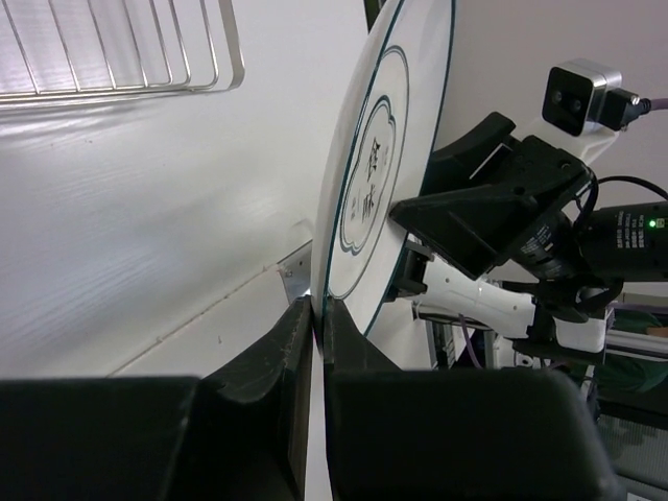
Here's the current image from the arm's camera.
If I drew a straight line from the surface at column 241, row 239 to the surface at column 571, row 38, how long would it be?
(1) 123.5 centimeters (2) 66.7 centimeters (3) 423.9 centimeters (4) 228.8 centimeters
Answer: (2) 66.7 centimeters
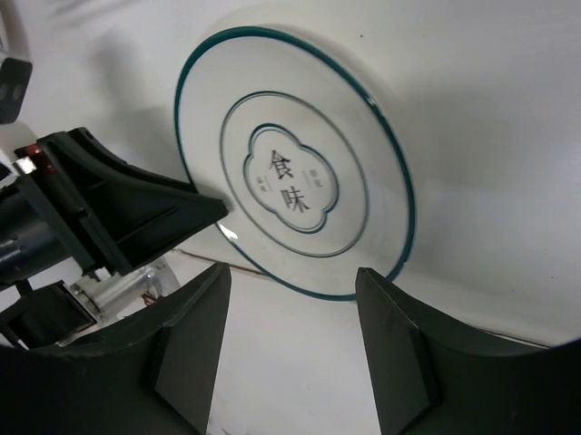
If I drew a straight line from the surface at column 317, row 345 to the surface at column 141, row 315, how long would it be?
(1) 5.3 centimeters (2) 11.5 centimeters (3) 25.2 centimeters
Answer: (3) 25.2 centimeters
